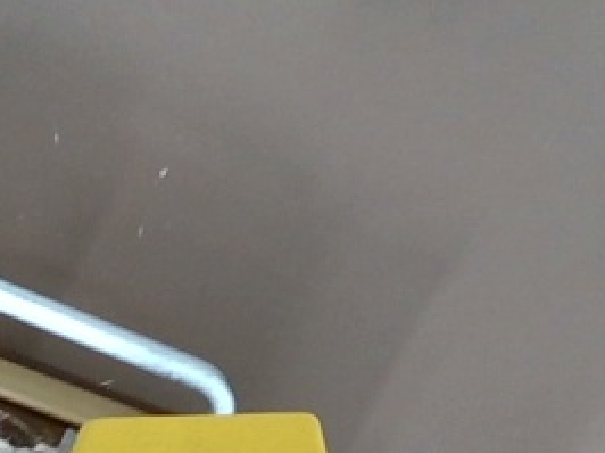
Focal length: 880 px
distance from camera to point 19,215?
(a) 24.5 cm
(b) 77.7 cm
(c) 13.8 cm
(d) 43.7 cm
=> d
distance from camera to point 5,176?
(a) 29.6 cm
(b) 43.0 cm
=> b
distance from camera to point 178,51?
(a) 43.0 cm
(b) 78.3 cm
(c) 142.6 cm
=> a
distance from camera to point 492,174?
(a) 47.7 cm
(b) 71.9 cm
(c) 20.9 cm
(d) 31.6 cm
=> a
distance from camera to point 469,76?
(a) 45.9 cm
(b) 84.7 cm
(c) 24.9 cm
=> a
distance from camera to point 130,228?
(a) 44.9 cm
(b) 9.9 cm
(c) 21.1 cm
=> a
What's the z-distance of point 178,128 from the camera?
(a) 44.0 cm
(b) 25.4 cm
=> a
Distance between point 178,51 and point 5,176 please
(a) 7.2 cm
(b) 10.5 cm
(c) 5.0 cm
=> b
